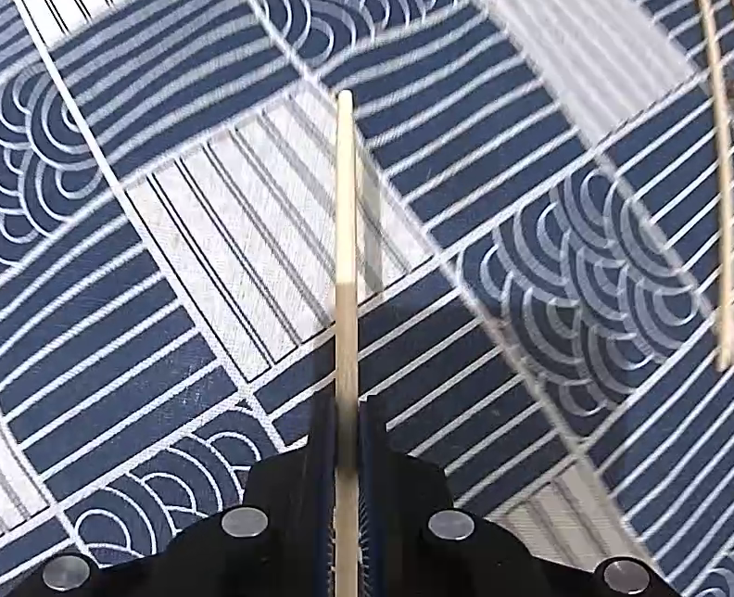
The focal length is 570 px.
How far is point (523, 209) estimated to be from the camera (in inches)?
7.51

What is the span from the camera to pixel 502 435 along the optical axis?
0.175 m

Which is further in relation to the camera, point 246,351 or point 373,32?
point 373,32

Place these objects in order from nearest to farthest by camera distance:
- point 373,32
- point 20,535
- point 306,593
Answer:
point 306,593 < point 20,535 < point 373,32

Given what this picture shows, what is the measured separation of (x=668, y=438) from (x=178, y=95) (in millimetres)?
214

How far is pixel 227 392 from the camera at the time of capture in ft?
0.553

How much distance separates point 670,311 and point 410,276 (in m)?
0.100

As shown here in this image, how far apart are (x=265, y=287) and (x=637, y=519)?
150mm

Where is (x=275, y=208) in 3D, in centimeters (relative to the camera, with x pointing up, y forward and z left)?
(2.9, 18.2, 2.9)

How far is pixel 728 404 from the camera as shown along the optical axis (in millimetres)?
186

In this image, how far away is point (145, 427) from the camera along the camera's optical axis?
0.163 metres

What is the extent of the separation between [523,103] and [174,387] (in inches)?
6.22

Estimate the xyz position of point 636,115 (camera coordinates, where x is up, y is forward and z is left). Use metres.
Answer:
(0.073, 0.206, -0.110)

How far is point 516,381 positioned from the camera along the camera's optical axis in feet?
0.586

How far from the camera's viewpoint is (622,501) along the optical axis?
6.84 inches

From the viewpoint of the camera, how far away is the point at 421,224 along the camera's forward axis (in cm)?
18.6

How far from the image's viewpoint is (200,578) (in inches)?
2.62

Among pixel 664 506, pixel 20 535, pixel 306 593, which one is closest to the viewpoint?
pixel 306 593

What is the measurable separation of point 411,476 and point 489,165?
5.10 inches

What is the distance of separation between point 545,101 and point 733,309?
0.111m

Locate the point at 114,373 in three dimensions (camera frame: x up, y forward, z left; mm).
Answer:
(-24, 166, 79)

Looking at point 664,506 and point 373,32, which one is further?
point 373,32

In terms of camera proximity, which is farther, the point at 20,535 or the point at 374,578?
the point at 20,535
